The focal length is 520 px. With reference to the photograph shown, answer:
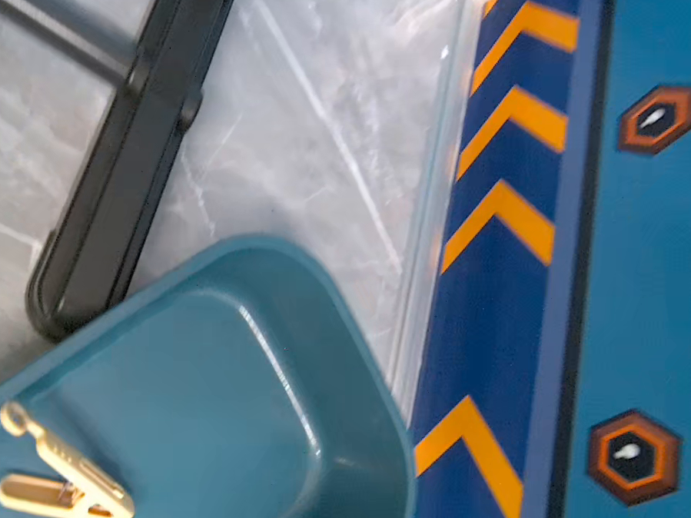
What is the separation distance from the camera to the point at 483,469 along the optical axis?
1.210ft

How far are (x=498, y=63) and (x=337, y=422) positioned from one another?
0.366 m

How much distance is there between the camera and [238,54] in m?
0.311

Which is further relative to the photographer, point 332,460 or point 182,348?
point 332,460

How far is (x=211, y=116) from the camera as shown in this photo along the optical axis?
0.962 feet

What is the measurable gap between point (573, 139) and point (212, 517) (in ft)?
1.147

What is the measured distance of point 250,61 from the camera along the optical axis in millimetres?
316

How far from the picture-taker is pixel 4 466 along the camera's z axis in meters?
0.195

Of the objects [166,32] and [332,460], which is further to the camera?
[332,460]

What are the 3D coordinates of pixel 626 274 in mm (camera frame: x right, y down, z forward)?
(162, 11, 357)

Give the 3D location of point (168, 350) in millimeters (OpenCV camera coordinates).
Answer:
(-92, 44, 251)

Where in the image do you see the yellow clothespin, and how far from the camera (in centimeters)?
(68, 481), 20.7 centimeters

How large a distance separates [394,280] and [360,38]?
6.21 inches

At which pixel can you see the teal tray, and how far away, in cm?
(227,350), 27.2 cm

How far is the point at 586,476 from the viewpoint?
12.72 inches

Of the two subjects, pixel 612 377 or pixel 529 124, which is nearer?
pixel 612 377

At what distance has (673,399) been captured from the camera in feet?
1.019

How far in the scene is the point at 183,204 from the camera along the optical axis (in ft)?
0.897

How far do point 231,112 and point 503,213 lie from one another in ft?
0.788
